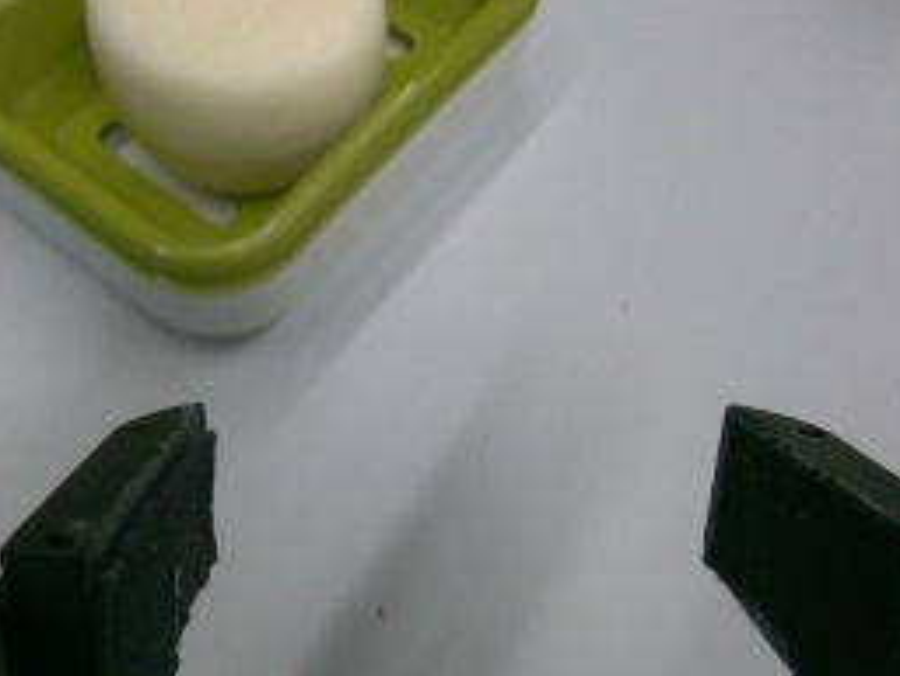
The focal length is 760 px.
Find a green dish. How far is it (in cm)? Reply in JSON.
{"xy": [15, 89], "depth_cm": 17.6}
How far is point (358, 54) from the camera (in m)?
0.16
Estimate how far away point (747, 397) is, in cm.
19.1
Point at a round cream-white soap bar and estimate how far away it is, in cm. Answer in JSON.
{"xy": [239, 64], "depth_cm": 15.2}
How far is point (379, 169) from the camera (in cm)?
16.7
